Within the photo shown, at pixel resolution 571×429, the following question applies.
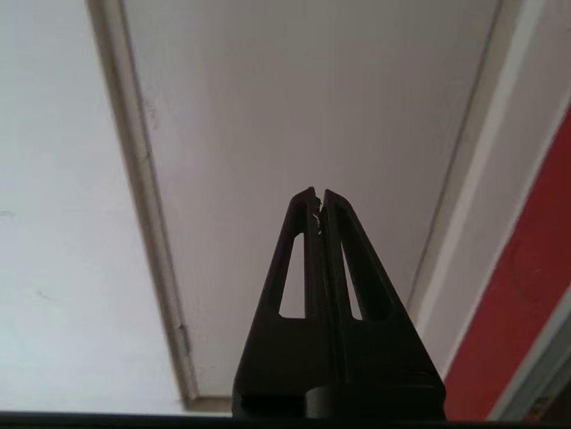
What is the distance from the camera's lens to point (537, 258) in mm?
605

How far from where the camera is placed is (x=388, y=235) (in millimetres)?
729

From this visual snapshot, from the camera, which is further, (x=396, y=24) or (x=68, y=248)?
(x=68, y=248)

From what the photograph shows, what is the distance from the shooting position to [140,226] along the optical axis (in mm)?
680

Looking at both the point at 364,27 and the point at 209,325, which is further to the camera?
the point at 209,325

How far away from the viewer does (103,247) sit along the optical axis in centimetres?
70.3

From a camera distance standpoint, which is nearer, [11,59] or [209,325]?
[11,59]

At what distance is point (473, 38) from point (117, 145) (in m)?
0.545

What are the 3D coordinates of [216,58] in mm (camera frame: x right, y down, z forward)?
(-100, -224, 554)

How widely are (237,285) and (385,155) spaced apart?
39.5cm

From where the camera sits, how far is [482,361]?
74.8 cm

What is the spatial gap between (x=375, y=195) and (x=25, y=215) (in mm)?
612

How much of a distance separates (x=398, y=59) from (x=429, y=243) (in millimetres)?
355

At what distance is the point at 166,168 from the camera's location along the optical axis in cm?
65.1

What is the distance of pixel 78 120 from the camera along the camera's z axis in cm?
57.1

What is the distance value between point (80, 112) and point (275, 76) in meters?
0.291

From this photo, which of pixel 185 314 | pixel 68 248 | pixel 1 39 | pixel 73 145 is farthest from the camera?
pixel 185 314

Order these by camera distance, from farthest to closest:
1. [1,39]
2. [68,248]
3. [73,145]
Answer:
[68,248] → [73,145] → [1,39]

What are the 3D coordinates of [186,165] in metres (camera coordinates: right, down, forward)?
(-0.167, -0.082, 0.646)

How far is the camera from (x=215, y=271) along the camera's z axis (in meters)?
0.781

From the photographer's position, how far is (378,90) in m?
0.579

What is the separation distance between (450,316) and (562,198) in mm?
347

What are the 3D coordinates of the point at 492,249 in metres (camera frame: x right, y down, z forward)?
(0.377, 0.064, 0.701)
